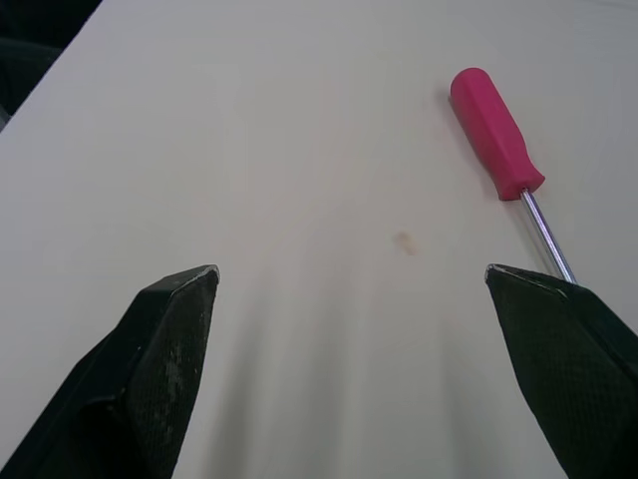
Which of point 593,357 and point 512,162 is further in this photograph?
point 512,162

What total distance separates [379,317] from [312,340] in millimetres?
30

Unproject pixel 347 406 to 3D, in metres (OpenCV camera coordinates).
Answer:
(0.010, 0.060, 0.143)

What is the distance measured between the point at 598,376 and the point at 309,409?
0.10 meters

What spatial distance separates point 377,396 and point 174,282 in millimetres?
96

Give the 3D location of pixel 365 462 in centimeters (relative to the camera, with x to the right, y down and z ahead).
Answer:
(1.6, 7.7, 13.5)

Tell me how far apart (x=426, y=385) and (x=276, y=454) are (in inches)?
2.36

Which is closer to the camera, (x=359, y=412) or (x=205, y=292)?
(x=205, y=292)

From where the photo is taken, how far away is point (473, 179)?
0.680ft

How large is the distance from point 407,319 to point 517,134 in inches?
4.73

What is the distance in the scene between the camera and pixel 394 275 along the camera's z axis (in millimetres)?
172

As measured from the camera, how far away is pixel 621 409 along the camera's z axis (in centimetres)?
5.8

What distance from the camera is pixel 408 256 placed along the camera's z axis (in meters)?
0.18

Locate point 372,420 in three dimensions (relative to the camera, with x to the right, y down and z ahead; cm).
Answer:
(1.9, 6.5, 14.2)

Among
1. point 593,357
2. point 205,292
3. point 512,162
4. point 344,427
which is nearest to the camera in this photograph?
point 593,357

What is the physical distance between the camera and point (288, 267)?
0.17 meters

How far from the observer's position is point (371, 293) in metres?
0.17

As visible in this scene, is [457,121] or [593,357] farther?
[457,121]

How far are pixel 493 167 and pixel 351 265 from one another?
3.91 inches

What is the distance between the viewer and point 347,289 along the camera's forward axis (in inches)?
6.57

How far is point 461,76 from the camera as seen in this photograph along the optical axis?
0.749 feet

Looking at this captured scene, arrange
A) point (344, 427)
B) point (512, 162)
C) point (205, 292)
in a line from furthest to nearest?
1. point (512, 162)
2. point (344, 427)
3. point (205, 292)

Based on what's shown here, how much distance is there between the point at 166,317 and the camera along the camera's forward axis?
0.224 feet
